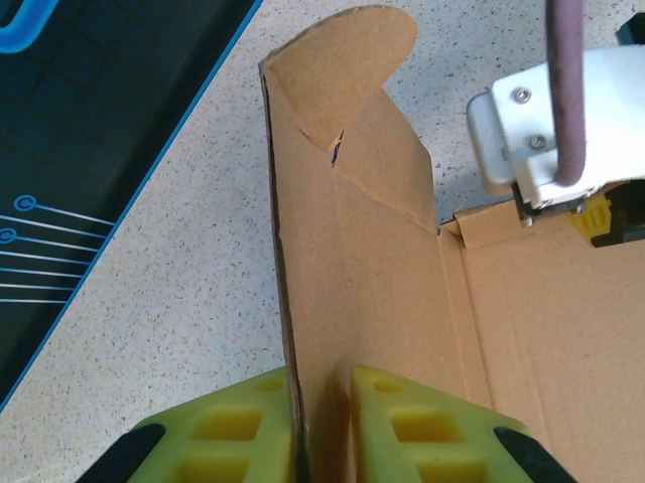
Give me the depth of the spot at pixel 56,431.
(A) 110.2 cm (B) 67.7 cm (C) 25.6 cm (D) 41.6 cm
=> (D) 41.6 cm
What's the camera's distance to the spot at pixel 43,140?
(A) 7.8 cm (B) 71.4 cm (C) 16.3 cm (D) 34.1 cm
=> (D) 34.1 cm
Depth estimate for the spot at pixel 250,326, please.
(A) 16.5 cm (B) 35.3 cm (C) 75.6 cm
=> (B) 35.3 cm
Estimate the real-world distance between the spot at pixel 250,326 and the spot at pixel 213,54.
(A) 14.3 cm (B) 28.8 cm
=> (B) 28.8 cm
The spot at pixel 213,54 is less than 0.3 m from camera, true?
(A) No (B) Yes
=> (A) No
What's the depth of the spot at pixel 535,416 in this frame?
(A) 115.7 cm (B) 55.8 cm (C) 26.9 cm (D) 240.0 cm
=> (C) 26.9 cm
